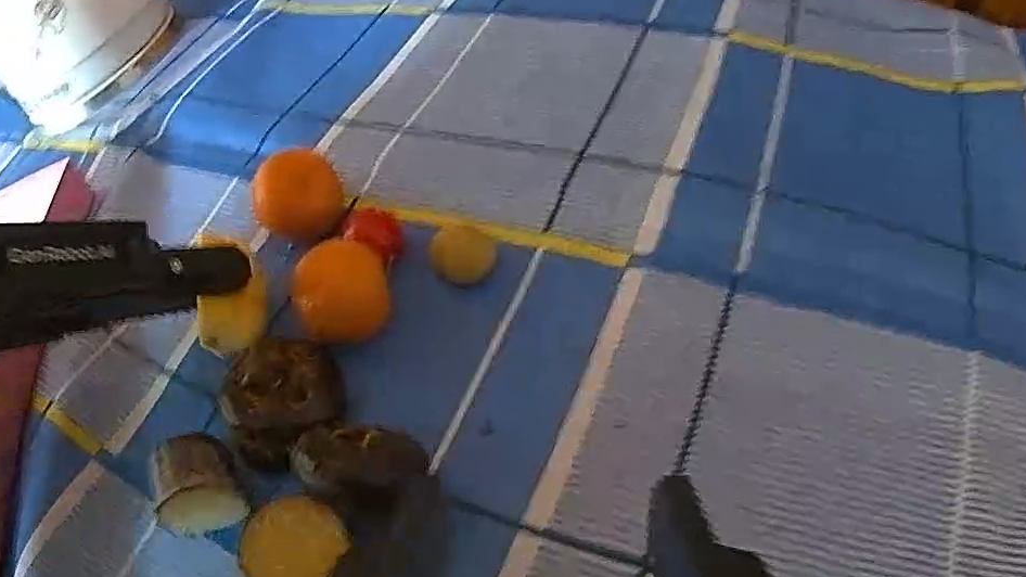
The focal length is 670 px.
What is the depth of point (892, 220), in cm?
24.2
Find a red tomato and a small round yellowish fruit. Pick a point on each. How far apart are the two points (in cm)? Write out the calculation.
Red tomato: at (377, 230), depth ≈ 25.3 cm
Small round yellowish fruit: at (462, 255), depth ≈ 24.6 cm
Difference in the image plane ≈ 3.6 cm
Depth difference = 25.3 - 24.6 = 0.7 cm
Straight-line distance = √(difference in the image plane² + depth difference²) = √(3.6² + 0.7²) = 3.7 cm
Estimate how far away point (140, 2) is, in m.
0.39
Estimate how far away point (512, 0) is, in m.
0.37
